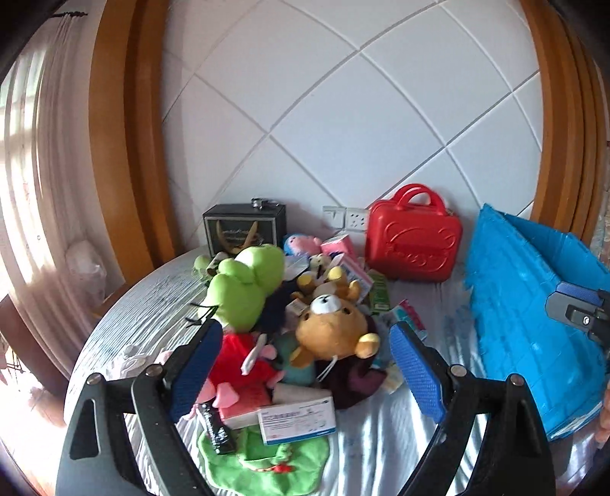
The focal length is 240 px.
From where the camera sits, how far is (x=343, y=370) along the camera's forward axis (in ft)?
1.202

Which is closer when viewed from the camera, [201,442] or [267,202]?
[201,442]

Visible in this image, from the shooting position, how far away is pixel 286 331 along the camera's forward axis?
1.333 ft

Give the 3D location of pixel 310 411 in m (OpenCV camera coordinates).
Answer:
(0.010, 0.239, 0.310)

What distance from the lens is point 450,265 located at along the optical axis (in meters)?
0.619

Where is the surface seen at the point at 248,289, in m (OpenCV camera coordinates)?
(-0.093, 0.053, 0.381)

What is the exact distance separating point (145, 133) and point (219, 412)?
2.918ft

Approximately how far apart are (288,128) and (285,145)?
0.195ft

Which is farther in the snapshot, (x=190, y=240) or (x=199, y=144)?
(x=190, y=240)

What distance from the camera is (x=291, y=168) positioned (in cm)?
73.6

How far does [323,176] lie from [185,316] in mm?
596

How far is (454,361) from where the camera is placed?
0.410 meters

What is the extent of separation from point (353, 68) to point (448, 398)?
0.799 metres

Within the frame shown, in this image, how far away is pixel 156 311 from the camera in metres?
0.568

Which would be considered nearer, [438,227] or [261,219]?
[438,227]

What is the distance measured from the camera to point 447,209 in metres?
0.602

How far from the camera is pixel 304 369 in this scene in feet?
1.207
